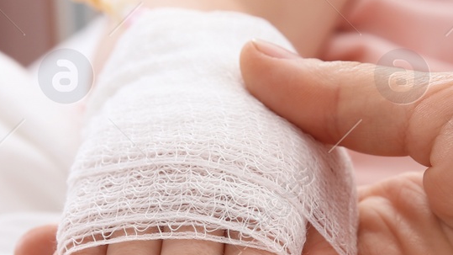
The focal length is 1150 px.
Q1. open gripper how much for the medical bandage wrap?
A1. 2.7 inches

Q2. So how far away from us is the medical bandage wrap in this picture?
A2. Close to 10.3 inches.

